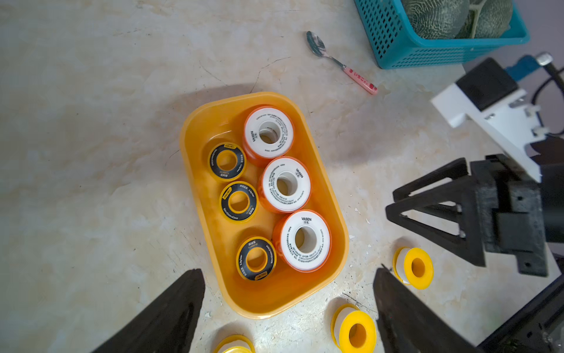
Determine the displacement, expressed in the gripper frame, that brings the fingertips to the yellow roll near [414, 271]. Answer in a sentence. You'd move 21.7 centimetres right, 20.0 centimetres down and 15.9 centimetres forward.
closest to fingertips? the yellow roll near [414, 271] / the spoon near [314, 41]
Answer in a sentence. It would be the yellow roll.
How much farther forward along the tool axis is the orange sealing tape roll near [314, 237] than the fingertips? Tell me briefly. 13.2 centimetres in the pointing direction.
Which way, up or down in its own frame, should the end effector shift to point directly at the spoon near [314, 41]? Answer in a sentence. To aim directly at the spoon near [314, 41], the end effector must shift, in its own frame, up.
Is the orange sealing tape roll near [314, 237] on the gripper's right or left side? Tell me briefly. Right.
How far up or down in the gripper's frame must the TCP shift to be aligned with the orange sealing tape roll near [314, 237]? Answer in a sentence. You'd move 10.3 centimetres down.
